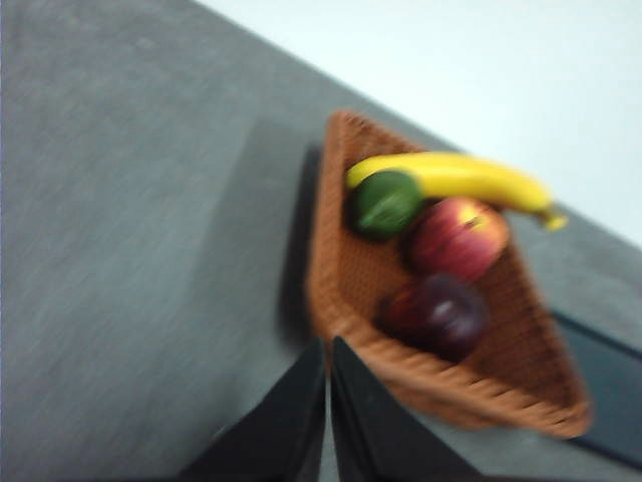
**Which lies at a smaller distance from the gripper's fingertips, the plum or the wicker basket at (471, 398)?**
The wicker basket

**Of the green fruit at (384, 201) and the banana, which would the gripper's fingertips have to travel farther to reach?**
The banana

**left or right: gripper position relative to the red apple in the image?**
Left

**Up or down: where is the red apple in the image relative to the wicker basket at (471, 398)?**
Up

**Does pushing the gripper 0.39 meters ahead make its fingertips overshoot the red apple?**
Yep

